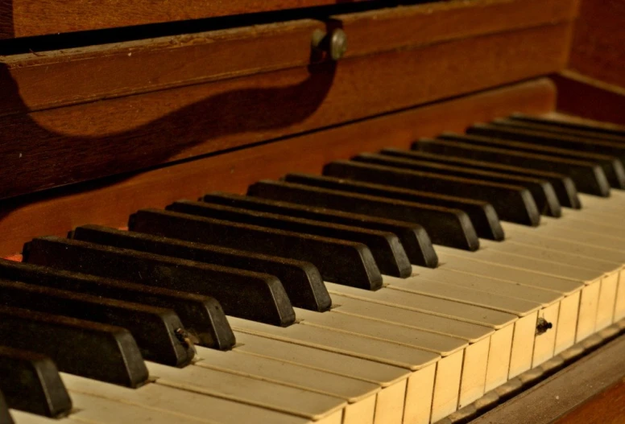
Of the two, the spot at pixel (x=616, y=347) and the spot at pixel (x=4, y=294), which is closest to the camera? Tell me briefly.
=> That's the spot at pixel (x=4, y=294).
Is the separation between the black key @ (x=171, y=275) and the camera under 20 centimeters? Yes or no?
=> no
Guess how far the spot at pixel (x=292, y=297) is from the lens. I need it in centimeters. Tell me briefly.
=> Somewhere near 48.2 centimeters.
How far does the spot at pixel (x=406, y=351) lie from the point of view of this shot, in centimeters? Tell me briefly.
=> 44.8 centimeters or so.
